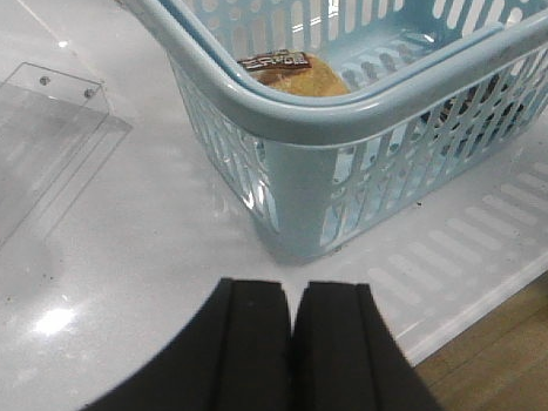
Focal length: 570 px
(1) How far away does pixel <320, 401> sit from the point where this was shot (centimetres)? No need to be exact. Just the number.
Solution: 8
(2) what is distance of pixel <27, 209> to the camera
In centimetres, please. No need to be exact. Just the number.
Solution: 45
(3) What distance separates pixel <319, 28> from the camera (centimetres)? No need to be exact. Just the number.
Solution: 50
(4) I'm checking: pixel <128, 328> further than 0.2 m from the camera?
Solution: Yes.
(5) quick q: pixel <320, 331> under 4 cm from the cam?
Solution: No.
